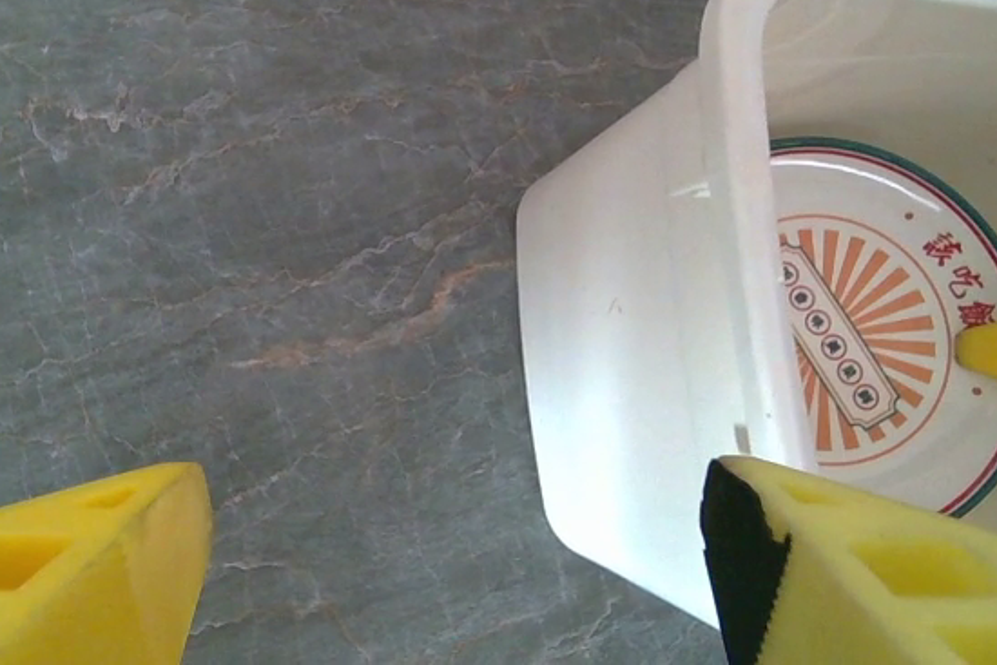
To get the white plastic bin at (655, 321) out of the picture by the shortest sideways route, do I slide it left or right?

right

Where would you grab the white plate at (892, 265), its right or left side, to pull it in toward the middle of the image?

left

